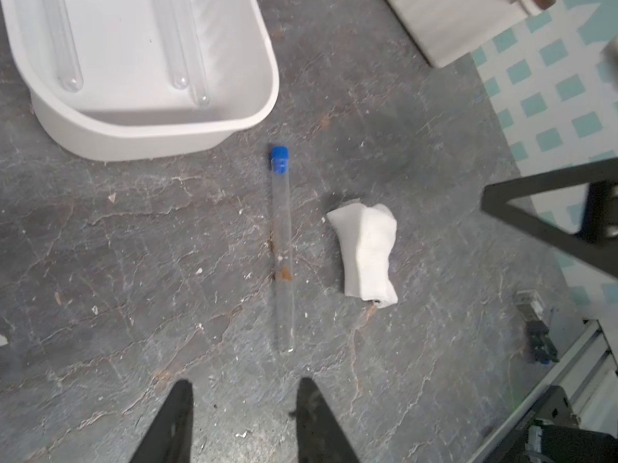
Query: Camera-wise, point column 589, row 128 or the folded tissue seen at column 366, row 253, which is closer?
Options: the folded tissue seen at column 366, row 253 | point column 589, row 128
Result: the folded tissue seen at column 366, row 253
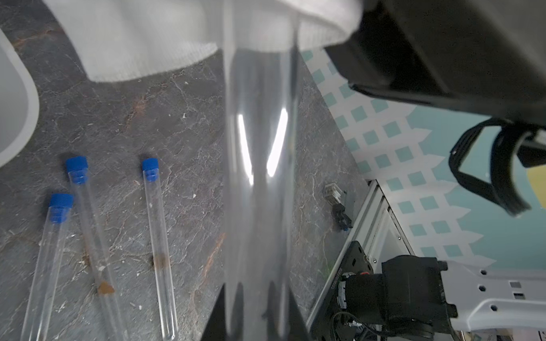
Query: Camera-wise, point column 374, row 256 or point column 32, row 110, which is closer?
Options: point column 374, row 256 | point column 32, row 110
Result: point column 32, row 110
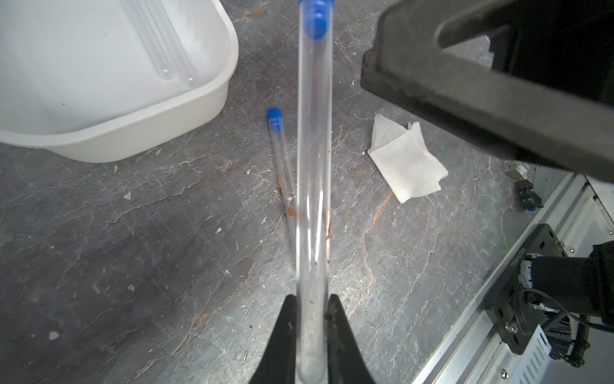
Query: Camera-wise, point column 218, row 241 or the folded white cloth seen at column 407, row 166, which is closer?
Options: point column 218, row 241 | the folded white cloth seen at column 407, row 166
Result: point column 218, row 241
